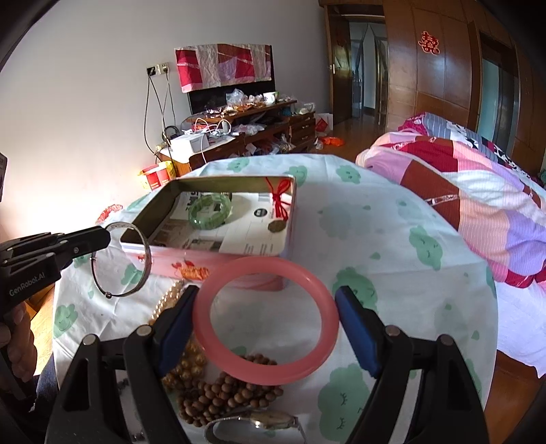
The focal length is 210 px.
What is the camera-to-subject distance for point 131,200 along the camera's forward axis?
1.307 meters

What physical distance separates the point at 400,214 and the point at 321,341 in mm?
238

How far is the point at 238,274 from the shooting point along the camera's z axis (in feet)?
0.400

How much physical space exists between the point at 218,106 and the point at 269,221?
1516 millimetres

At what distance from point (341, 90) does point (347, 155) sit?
1696 mm

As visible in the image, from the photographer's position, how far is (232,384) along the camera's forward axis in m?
0.116

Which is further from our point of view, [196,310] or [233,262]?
[233,262]

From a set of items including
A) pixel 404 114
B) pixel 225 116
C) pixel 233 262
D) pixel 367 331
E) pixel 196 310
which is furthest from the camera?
pixel 404 114

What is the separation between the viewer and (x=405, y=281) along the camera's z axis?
0.176 m

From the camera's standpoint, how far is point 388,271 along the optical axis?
0.624 feet

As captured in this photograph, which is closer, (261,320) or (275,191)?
(261,320)

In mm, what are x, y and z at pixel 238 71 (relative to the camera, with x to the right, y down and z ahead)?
(-219, -1262, 1277)

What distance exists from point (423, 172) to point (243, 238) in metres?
0.486

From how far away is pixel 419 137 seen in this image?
2.042 ft

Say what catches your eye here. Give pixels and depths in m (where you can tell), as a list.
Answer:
- wristwatch [259, 420]
- tin [218, 260]
- cloud-print tablecloth [392, 273]: 0.187 m
- pink bangle [235, 362]

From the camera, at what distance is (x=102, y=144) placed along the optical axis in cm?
96.3

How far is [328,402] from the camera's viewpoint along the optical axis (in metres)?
0.113

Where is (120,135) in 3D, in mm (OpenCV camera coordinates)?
(-974, -649, 1032)
